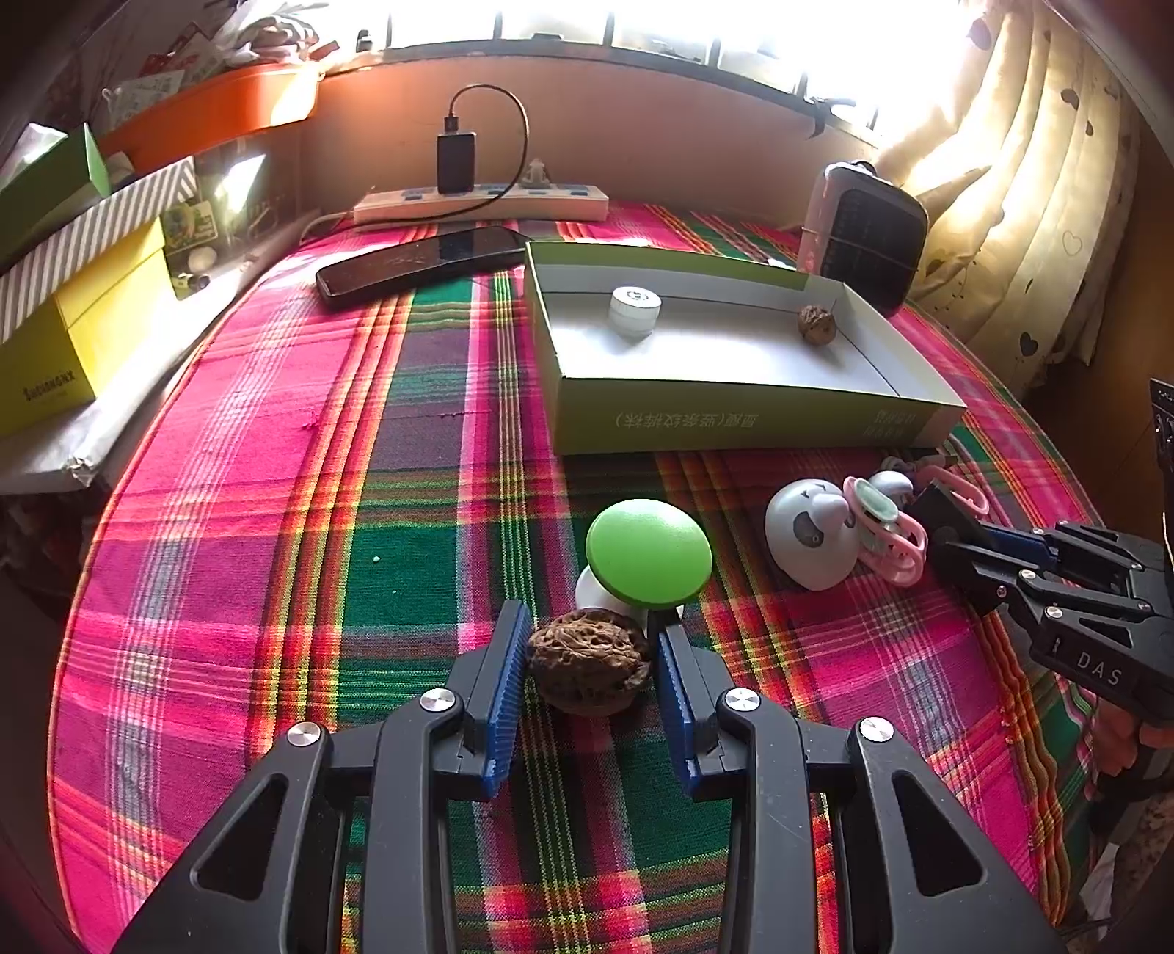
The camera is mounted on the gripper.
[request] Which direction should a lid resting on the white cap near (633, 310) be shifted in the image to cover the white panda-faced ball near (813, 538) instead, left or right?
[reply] right
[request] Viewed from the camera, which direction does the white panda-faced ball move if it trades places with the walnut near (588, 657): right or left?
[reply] left
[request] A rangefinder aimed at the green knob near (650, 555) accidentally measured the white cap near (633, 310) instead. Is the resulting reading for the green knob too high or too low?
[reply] too high
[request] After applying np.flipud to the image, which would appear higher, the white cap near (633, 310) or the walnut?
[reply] the walnut
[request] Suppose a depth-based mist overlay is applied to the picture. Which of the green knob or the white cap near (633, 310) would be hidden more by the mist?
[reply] the white cap
